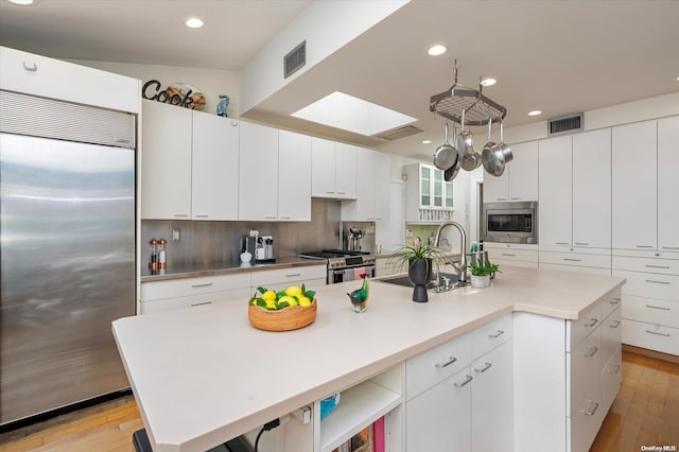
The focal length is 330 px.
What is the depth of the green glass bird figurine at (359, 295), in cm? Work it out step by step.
Edges: (364, 274), (363, 310)
True size: about 16.5 cm
Apparent size = sqrt((364 - 363)^2 + (310 - 274)^2) = 36 px
Depth = focal length * true size / apparent size = 330 * 16.5 / 36 = 151.2 cm
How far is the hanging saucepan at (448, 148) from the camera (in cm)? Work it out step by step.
Edges: (449, 126), (433, 164)
True size: about 30.0 cm
Apparent size = sqrt((449 - 433)^2 + (164 - 126)^2) = 41 px
Depth = focal length * true size / apparent size = 330 * 30.0 / 41 = 241.5 cm
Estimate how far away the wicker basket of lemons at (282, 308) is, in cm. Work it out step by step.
Edges: (247, 311), (317, 306)
True size: about 27.8 cm
Apparent size = sqrt((317 - 247)^2 + (311 - 306)^2) = 70 px
Depth = focal length * true size / apparent size = 330 * 27.8 / 70 = 131.1 cm
